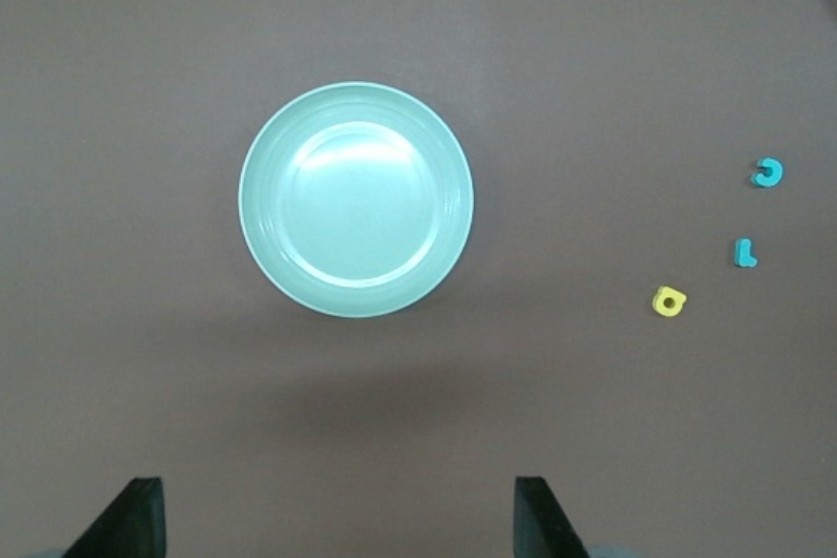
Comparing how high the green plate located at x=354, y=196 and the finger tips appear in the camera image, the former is higher.
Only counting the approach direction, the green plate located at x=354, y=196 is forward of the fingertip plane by 14 inches.
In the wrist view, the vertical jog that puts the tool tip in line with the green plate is 4 inches up.
